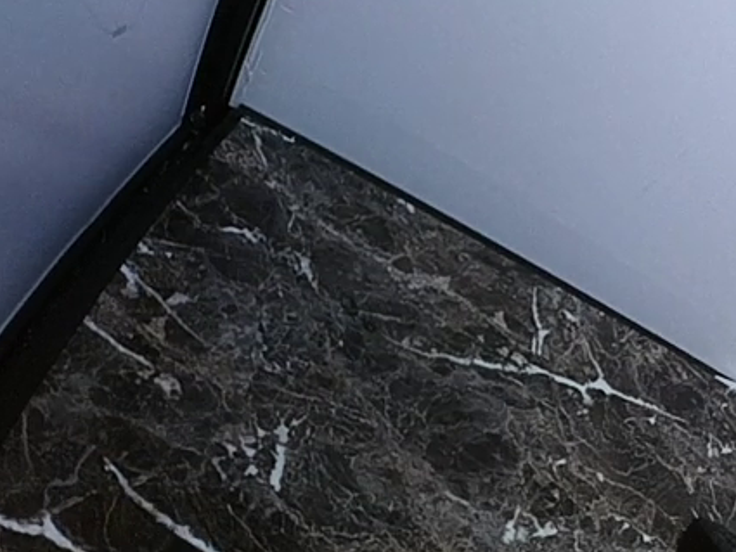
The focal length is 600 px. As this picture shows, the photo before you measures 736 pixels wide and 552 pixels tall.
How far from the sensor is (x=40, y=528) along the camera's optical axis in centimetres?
23.4

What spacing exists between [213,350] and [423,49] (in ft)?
0.880

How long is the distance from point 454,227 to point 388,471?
0.230 metres

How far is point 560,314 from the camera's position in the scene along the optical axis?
0.483m

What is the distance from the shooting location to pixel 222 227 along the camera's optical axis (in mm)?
390

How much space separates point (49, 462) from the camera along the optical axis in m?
0.254

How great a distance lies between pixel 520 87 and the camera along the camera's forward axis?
42.8cm

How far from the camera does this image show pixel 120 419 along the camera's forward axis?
0.285 metres

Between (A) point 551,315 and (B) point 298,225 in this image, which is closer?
(B) point 298,225

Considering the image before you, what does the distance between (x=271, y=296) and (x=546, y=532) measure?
0.760 feet

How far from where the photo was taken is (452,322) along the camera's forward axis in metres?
0.423

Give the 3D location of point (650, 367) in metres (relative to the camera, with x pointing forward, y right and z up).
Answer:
(0.490, 0.253, -0.085)

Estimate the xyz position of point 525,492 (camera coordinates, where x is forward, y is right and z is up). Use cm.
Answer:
(35.8, 10.0, -14.1)

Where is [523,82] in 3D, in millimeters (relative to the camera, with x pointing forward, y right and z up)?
(425, 117, 148)

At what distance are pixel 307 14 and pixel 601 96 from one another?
0.237m

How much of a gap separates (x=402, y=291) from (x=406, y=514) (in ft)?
0.533

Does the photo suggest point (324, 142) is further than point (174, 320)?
Yes

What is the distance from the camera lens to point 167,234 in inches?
14.44

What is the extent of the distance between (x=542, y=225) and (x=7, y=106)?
424 mm

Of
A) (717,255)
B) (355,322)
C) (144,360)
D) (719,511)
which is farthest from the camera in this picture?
(717,255)

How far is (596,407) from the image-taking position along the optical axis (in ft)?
1.418

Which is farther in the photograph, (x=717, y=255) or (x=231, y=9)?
(x=717, y=255)

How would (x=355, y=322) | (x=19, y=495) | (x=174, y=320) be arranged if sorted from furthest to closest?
(x=355, y=322)
(x=174, y=320)
(x=19, y=495)
